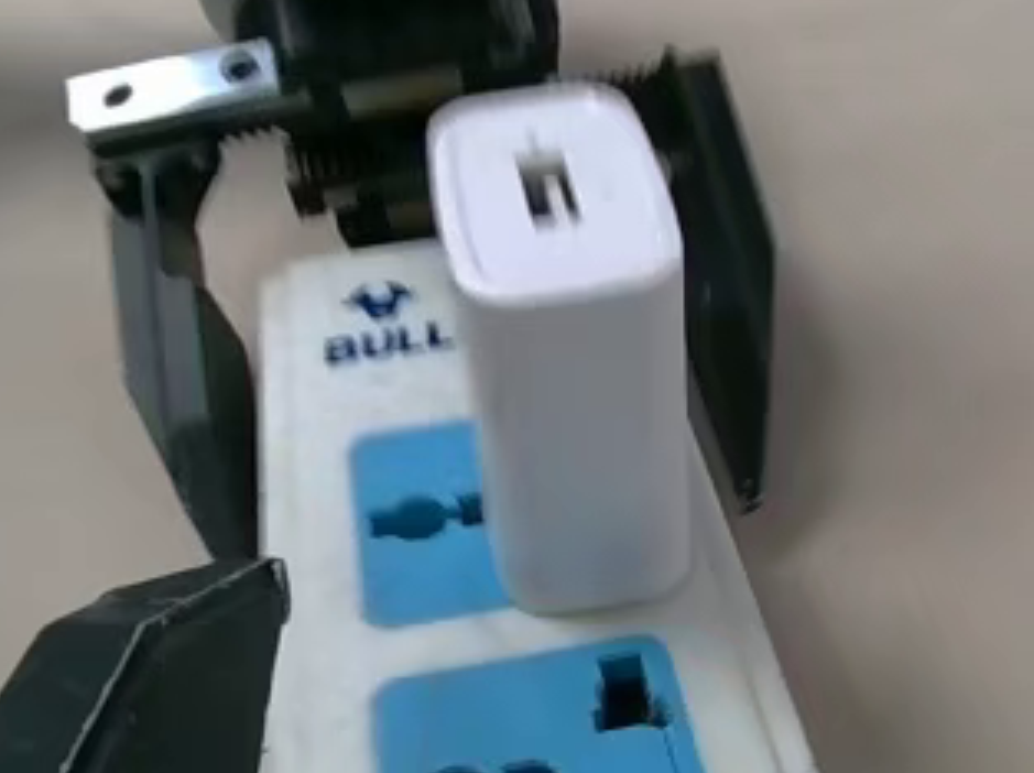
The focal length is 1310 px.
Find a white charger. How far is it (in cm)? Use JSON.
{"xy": [556, 216], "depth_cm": 14.2}
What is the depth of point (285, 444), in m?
0.18
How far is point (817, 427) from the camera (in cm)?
22.4
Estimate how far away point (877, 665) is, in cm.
19.0
